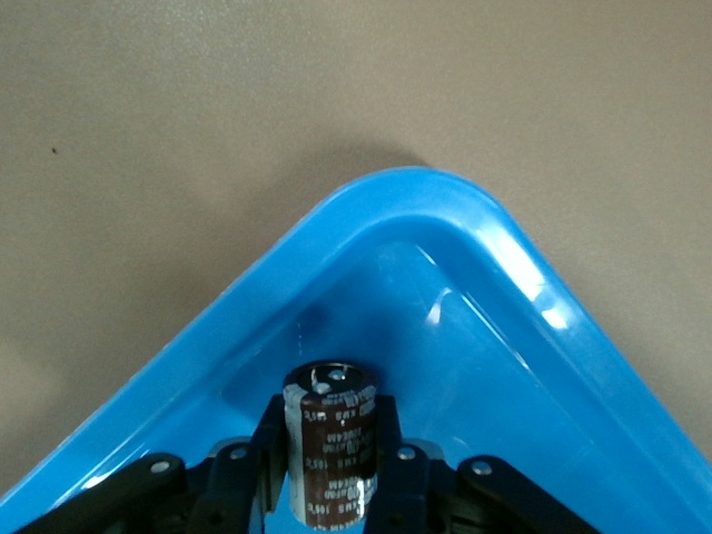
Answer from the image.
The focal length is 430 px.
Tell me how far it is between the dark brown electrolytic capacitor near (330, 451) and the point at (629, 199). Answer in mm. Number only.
130

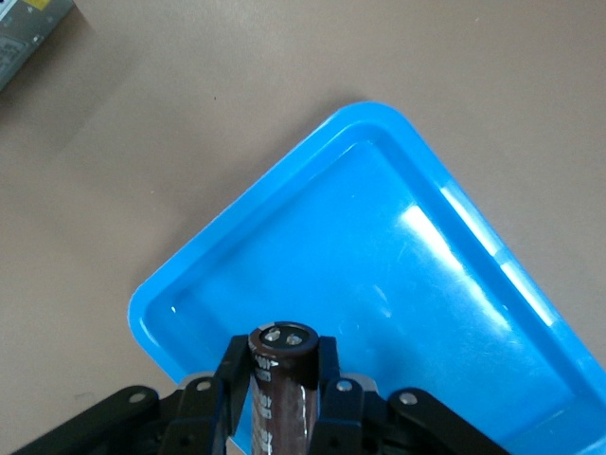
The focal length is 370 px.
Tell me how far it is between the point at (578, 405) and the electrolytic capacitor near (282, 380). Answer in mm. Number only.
291

